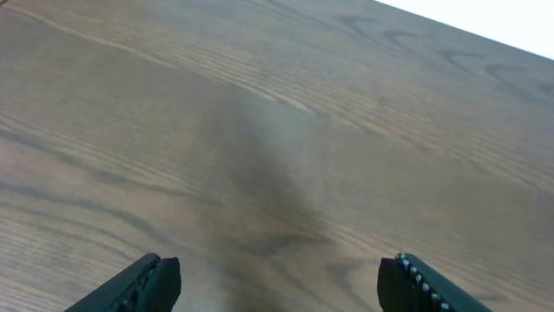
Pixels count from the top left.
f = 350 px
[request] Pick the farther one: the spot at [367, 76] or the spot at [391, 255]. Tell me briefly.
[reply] The spot at [367, 76], it's more distant.
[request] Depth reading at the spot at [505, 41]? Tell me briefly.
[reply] Looks like 70 cm.
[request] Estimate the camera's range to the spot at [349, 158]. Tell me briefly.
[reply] Roughly 49 cm.
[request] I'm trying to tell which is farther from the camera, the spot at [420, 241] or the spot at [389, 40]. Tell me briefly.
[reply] The spot at [389, 40] is further.
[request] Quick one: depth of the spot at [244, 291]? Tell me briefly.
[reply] About 37 cm from the camera.
